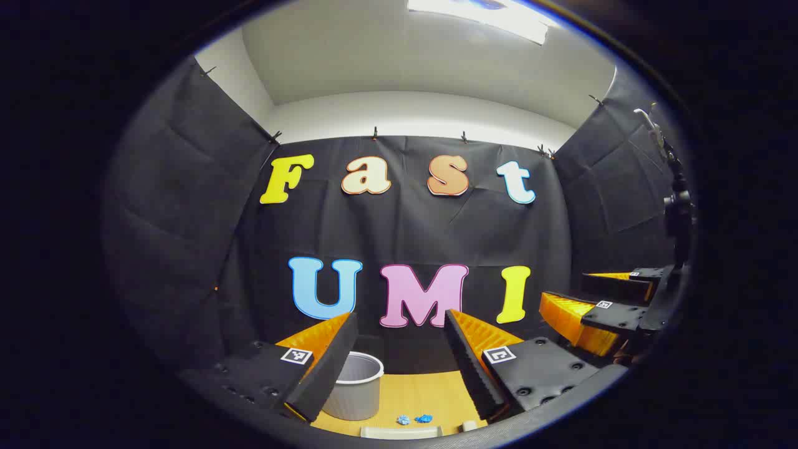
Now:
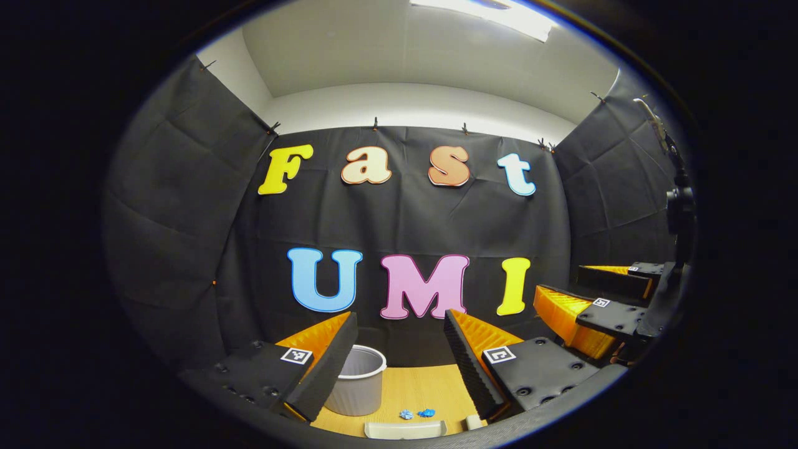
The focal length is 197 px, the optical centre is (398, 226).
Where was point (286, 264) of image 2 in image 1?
[287, 273]
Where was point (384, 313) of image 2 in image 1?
[383, 321]
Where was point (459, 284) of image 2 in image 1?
[458, 293]
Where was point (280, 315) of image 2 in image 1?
[280, 321]
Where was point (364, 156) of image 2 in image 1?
[364, 166]
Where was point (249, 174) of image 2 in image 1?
[251, 183]
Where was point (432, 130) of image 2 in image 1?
[431, 139]
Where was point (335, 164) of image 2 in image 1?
[335, 174]
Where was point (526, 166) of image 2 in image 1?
[525, 173]
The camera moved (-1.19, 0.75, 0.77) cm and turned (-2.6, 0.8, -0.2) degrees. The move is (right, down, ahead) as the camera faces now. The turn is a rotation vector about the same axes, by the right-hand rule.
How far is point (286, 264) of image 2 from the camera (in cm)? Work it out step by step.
Same point in image 1: (287, 273)
Lens distortion: too large to triangulate
Depth by eye ≈ 60.7 cm
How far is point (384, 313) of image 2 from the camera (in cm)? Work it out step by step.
Same point in image 1: (383, 321)
Lens distortion: too large to triangulate
Depth by eye ≈ 59.4 cm
